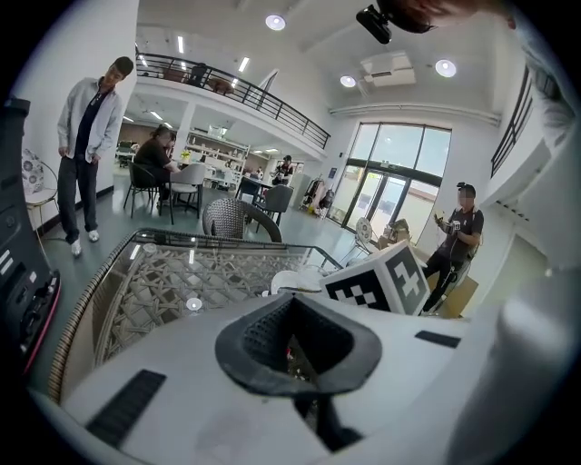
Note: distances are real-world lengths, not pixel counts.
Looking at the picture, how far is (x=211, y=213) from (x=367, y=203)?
4834 mm

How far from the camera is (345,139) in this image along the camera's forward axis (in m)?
4.631

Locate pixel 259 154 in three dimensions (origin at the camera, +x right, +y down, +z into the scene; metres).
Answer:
(-1.699, -4.022, 6.687)

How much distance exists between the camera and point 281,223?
2864 mm

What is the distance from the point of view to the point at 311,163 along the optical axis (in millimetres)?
5959

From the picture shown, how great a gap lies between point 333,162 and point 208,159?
4.469 meters

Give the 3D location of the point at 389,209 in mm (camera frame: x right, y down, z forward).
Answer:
(3063, -649, 3707)

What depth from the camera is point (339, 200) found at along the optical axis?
5073 mm

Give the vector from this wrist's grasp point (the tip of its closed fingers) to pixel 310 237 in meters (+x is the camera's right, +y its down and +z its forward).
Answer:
(0.367, 0.091, 2.593)

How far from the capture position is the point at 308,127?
15.215 feet

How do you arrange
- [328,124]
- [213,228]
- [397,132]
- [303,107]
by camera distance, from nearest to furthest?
[213,228]
[397,132]
[303,107]
[328,124]

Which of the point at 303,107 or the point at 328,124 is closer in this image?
the point at 303,107

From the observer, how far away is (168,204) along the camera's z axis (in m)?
1.696

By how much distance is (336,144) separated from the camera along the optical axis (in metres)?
4.962

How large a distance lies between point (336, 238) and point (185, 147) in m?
4.777

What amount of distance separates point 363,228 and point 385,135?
444.2cm

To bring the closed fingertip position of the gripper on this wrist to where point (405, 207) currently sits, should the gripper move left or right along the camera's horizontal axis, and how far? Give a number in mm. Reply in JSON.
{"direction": "right", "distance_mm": 3363}

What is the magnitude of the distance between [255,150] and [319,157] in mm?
3434

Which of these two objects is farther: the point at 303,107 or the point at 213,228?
the point at 303,107

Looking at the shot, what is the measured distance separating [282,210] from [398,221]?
309.4cm

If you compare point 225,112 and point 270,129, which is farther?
point 270,129

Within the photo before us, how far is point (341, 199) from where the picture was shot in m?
5.024

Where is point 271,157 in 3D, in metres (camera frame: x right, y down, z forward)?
(-1.040, -3.943, 6.900)

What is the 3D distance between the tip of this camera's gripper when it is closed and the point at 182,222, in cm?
200.6

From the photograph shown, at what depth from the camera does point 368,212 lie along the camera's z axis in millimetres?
4251

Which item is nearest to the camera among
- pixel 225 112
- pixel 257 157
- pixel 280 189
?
pixel 280 189
